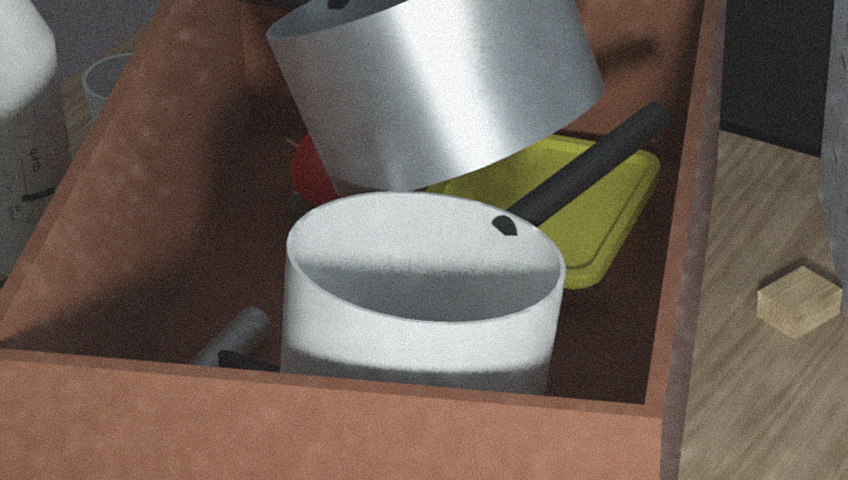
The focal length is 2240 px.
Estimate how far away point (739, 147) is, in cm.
185.0
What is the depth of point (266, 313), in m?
1.675
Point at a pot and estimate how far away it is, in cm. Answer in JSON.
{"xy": [439, 280], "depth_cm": 145.7}
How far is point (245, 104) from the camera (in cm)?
185.7
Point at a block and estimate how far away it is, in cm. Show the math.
Location: (799, 302)
Edges: (766, 321), (832, 283)
Size in pixels = √((832 − 766)² + (321 − 283)²) = 76 px
Real size ≈ 5.7 cm
Distance = focal length × real size / size in pixels = 2240 × 5.7 / 76 = 168.0 cm
